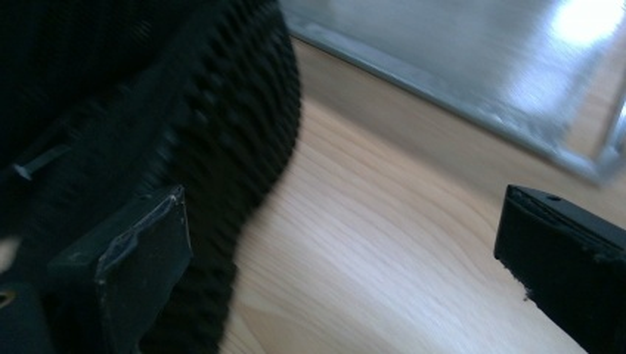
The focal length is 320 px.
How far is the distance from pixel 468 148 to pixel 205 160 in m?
0.182

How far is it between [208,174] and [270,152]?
2.11 inches

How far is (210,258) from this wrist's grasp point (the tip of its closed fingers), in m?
0.076

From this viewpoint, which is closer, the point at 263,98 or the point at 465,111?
the point at 263,98

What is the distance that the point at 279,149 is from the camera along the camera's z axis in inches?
8.20

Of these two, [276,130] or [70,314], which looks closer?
[70,314]

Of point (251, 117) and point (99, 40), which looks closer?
point (251, 117)

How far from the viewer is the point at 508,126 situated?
0.234 meters

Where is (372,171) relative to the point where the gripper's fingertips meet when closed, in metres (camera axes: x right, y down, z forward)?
(0.033, -0.010, 0.110)

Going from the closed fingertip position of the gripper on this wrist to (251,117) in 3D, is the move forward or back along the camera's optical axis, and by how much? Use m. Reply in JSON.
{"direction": "forward", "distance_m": 0.063}

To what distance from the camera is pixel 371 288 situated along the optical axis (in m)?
0.183

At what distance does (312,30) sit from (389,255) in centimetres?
22.0

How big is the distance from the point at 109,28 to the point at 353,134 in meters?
0.180

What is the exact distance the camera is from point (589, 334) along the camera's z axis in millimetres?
64

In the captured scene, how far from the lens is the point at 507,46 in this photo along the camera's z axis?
0.286m

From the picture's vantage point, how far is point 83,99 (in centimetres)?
22.0

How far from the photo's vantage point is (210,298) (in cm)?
15.3

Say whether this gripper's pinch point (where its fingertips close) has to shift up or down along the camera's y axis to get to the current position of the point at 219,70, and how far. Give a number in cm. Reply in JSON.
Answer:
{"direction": "up", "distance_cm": 5.7}

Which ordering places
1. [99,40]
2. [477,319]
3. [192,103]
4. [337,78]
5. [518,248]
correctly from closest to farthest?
1. [518,248]
2. [192,103]
3. [477,319]
4. [99,40]
5. [337,78]

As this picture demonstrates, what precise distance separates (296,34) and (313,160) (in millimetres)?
142

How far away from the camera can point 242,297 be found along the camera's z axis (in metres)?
0.182

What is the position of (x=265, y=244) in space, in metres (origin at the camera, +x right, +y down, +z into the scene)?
(-0.029, 0.042, 0.197)

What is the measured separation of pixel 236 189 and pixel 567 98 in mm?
265

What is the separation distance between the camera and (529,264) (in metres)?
0.078

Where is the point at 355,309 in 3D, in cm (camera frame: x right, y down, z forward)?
(2.4, 7.3, 17.7)

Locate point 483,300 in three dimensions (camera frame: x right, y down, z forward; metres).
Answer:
(0.095, 0.069, 0.178)

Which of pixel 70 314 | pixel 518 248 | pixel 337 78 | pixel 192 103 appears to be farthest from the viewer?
pixel 337 78
